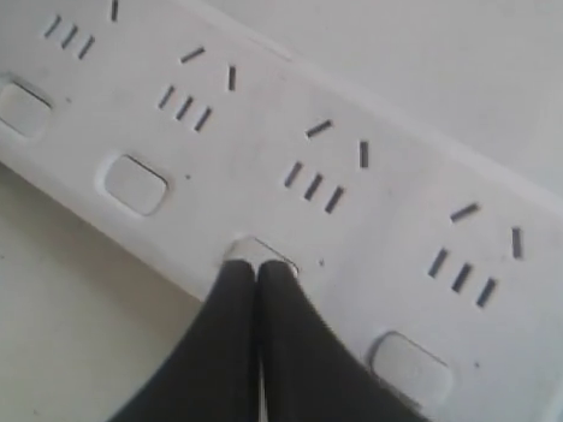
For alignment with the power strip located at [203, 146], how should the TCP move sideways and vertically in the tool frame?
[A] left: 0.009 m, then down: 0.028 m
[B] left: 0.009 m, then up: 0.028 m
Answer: [B] left: 0.009 m, then up: 0.028 m
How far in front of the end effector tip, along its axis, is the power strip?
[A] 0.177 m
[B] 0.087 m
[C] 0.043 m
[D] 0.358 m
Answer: [C] 0.043 m
